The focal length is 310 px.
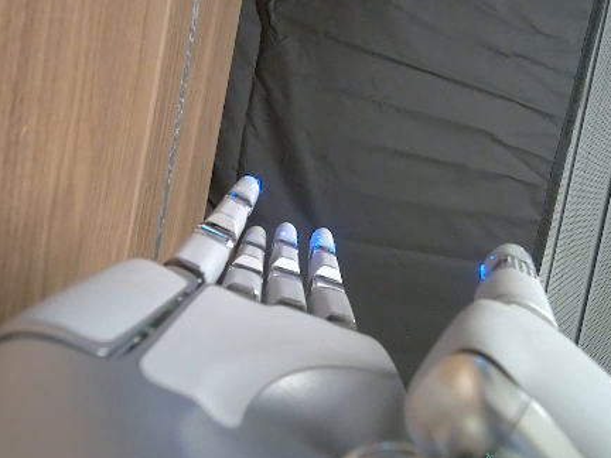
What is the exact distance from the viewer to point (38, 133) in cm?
17.4

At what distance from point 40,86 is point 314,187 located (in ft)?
1.71

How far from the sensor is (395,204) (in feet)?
2.26

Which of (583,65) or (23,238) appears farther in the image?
(583,65)

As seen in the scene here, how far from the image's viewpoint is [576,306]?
1.29 metres

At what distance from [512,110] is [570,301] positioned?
1038 millimetres

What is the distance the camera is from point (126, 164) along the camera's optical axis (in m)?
0.28

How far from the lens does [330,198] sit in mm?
670

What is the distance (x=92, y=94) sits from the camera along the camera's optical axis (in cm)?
21.3

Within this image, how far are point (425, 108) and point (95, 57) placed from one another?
0.63m

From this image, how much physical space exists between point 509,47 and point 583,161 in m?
0.94

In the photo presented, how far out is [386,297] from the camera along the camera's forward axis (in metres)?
0.70

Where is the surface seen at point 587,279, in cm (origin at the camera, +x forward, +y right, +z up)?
(128.1, 120.7, -19.9)

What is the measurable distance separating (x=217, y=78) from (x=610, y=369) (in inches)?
61.95

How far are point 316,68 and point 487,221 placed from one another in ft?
1.65

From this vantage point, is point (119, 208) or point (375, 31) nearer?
point (119, 208)

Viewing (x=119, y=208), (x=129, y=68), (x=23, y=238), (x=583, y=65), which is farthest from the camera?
(x=583, y=65)

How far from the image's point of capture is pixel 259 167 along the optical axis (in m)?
0.65

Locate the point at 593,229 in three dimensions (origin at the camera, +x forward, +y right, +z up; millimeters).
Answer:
(1278, 1229, -3)

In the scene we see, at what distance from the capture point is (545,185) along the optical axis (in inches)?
28.74

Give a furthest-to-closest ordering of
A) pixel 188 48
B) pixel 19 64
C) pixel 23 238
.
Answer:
pixel 188 48 > pixel 23 238 > pixel 19 64

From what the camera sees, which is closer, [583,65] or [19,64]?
[19,64]

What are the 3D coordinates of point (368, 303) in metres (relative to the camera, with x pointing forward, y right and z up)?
(0.696, 0.142, -0.154)
